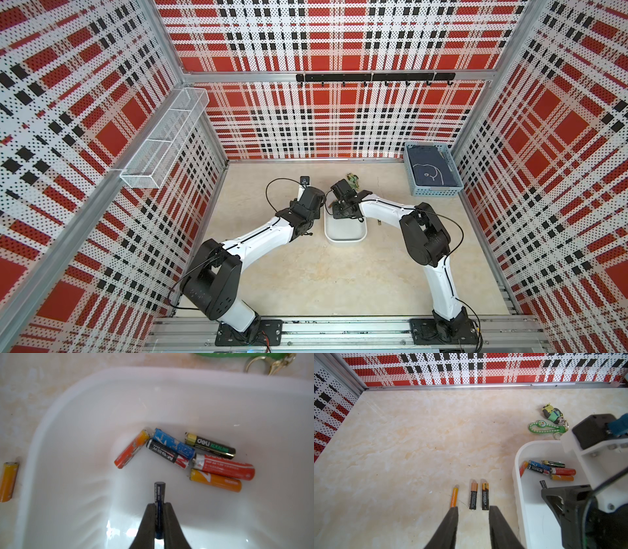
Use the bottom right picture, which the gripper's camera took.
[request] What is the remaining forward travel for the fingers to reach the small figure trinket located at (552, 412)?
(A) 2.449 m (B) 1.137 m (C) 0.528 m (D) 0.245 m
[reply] (D) 0.245 m
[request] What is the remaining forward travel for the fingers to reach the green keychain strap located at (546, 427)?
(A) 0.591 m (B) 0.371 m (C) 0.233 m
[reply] (C) 0.233 m
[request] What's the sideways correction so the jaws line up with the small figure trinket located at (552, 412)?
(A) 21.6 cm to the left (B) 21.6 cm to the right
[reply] (B) 21.6 cm to the right
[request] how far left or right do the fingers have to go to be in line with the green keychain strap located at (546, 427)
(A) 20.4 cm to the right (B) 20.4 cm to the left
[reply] (A) 20.4 cm to the right
